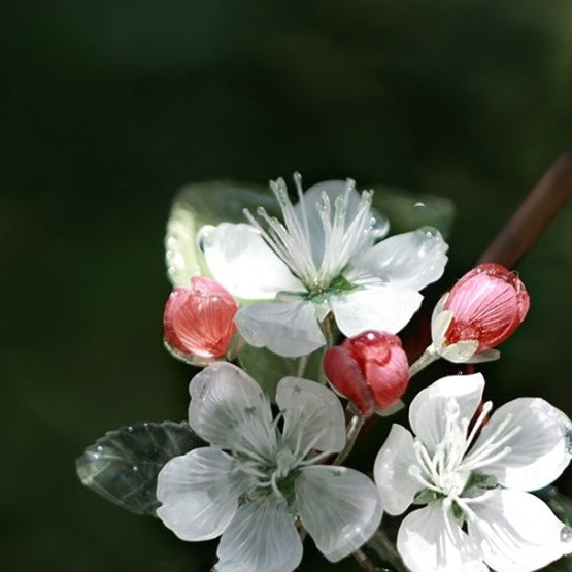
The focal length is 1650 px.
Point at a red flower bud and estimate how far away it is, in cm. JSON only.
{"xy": [481, 309], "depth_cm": 23.1}
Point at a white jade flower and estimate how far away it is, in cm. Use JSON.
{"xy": [320, 268], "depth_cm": 24.8}
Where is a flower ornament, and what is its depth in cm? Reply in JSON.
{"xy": [307, 447], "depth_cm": 23.1}
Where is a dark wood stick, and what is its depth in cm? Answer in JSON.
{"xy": [516, 232], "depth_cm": 26.6}
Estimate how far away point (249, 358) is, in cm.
24.6
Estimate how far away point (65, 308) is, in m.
0.341
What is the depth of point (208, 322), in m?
0.233
